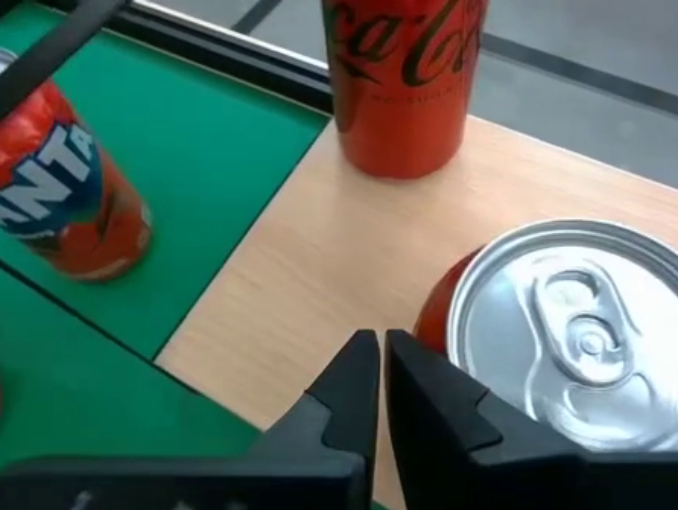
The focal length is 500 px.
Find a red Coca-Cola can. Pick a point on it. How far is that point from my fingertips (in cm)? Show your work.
Where the fingertips would meet: pixel (390, 355), depth: about 10.9 cm
Red Coca-Cola can: pixel (400, 76), depth: about 19.0 cm
Ahead = object depth - fingertip depth = 19.0 - 10.9 = 8.1 cm
Right of the fingertips: about 1.2 cm
Down from the fingertips: about -9.3 cm
Total distance = sqrt(ahead^2 + right^2 + down^2) = sqrt(8.1^2 + 1.2^2 + (-9.3)^2) = 12.4 cm
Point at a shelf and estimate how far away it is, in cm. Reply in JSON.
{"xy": [300, 261], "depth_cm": 24.2}
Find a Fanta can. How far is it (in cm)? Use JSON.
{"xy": [26, 153], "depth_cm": 20.4}
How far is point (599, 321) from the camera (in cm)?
14.0
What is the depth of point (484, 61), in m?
1.461
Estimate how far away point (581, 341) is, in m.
0.137
